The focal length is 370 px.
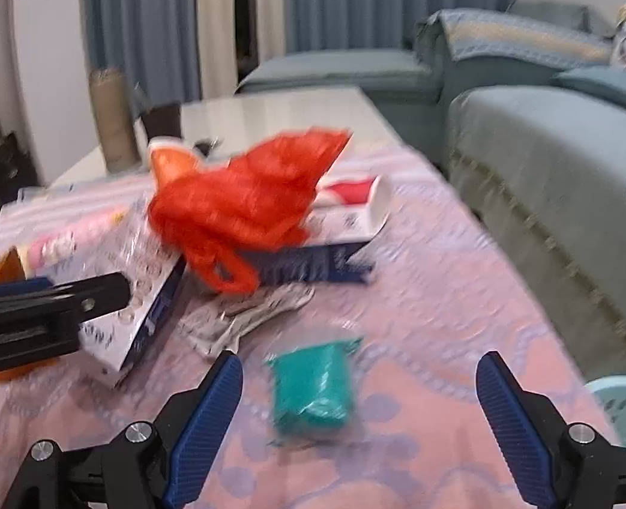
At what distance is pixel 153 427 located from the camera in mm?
71

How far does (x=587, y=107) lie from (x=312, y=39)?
178.1 centimetres

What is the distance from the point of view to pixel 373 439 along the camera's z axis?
161mm

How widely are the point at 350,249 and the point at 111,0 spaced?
8.622ft

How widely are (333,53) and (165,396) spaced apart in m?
1.987

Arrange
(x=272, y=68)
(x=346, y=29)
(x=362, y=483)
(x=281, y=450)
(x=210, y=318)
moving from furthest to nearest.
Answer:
(x=346, y=29) → (x=272, y=68) → (x=210, y=318) → (x=281, y=450) → (x=362, y=483)

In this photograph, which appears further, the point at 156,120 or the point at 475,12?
the point at 475,12

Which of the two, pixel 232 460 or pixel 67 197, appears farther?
pixel 67 197

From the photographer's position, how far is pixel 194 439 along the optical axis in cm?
7.3

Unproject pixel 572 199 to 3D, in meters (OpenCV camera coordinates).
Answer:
(0.454, -0.102, 0.532)

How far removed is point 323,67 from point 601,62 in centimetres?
105.6

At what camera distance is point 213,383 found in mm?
92

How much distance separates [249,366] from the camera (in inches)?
8.30

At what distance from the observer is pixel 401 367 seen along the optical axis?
0.195 meters

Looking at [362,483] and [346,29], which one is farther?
[346,29]

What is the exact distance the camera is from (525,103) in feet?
2.407

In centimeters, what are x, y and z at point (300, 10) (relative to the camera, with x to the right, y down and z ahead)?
(-12.7, -148.4, 191.0)

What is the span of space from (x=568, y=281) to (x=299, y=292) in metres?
0.565

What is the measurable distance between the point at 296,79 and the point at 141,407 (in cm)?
120.9

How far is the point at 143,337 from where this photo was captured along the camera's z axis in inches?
8.29

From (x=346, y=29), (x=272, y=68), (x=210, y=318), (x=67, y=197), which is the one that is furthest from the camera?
(x=346, y=29)

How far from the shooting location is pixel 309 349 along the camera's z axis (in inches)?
7.34

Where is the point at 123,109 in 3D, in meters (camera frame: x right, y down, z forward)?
(-0.328, -0.243, 0.537)
